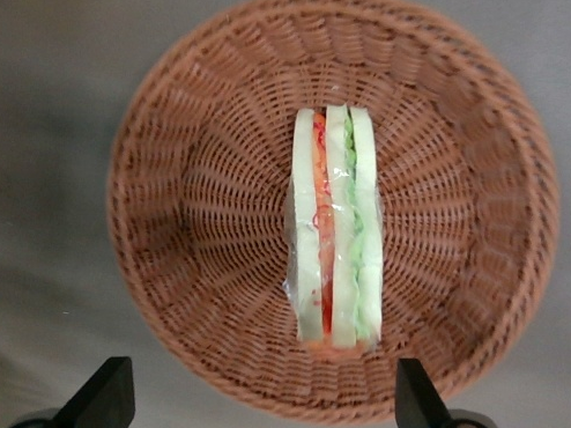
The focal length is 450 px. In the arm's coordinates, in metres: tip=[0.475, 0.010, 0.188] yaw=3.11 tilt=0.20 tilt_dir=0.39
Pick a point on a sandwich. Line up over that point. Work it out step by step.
Sandwich: pixel (335, 244)
Spot straight below the gripper: (305, 281)
Offset right in the image ≈ 0.015 m
Offset up in the image ≈ 0.019 m
Image right, in the arm's axes = (cos(yaw), sin(yaw)) = (cos(3.11), sin(3.11)) = (-1.000, 0.032)
Image up, in the arm's axes = (-sin(yaw), cos(yaw)) = (-0.032, -1.000)
Move = offset right × image right + offset up × image up = 0.015 × (-1.000, 0.032) + 0.019 × (-0.032, -1.000) = (-0.016, -0.019) m
Goal = tip + move = (0.475, 0.010) + (-0.016, -0.019) = (0.459, -0.009) m
Length of the move = √((-0.016)² + (-0.019)²) = 0.025 m
Lined up already (within 0.02 m)? 0.025 ≥ 0.02, so no
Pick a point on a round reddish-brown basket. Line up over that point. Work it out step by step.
Round reddish-brown basket: pixel (195, 228)
Spot straight below the gripper: (305, 281)
Offset right in the image ≈ -0.104 m
Offset up in the image ≈ 0.000 m
Image right, in the arm's axes = (cos(yaw), sin(yaw)) = (cos(3.11), sin(3.11)) = (-1.000, 0.032)
Image up, in the arm's axes = (-sin(yaw), cos(yaw)) = (-0.032, -1.000)
Move = offset right × image right + offset up × image up = -0.104 × (-1.000, 0.032) + 0.000 × (-0.032, -1.000) = (0.104, -0.003) m
Goal = tip + move = (0.475, 0.010) + (0.104, -0.003) = (0.579, 0.007) m
Length of the move = √(0.104² + (-0.003)²) = 0.104 m
Lined up already (within 0.02 m)? 0.104 ≥ 0.02, so no
